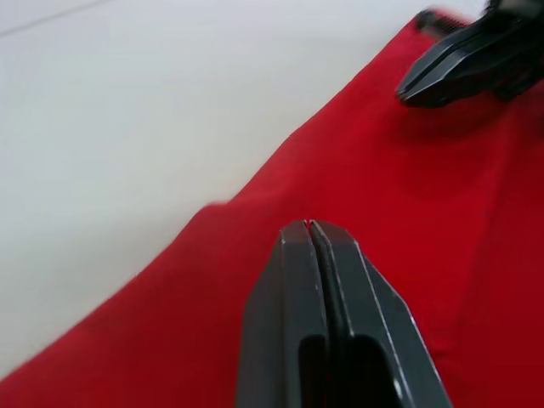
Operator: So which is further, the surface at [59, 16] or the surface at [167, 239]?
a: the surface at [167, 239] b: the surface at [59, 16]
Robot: b
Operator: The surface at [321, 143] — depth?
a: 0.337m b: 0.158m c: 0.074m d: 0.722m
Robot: b
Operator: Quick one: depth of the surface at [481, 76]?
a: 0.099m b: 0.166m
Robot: b
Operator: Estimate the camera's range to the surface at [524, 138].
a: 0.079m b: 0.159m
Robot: b
